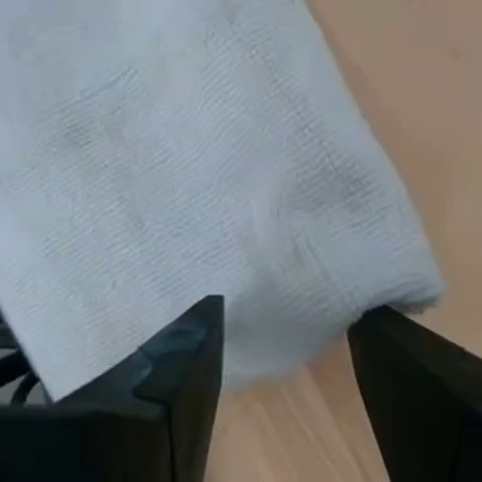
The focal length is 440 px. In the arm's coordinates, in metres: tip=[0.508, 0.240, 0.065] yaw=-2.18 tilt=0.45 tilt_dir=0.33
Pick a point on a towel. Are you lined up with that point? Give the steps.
Towel: at (386, 289)
Spot straight below the gripper: (338, 270)
Error right in the picture ≈ 0.022 m
Error up in the picture ≈ 0.004 m
Picture right, in the arm's axes = (cos(yaw), sin(yaw)) = (cos(-2.18), sin(-2.18)) = (-0.572, -0.820)
Picture up, in the arm's axes = (-sin(yaw), cos(yaw)) = (0.820, -0.572)
Move = error right * picture right + error up * picture up = 0.022 * (-0.572, -0.820) + 0.004 * (0.820, -0.572) = (-0.009, -0.020) m
Goal = tip + move = (0.508, 0.240) + (-0.009, -0.020) = (0.499, 0.220) m
Distance to move = sqrt((-0.009)^2 + (-0.020)^2) = 0.022 m
Lined up (within 0.02 m)? 0.022 >= 0.02, so no
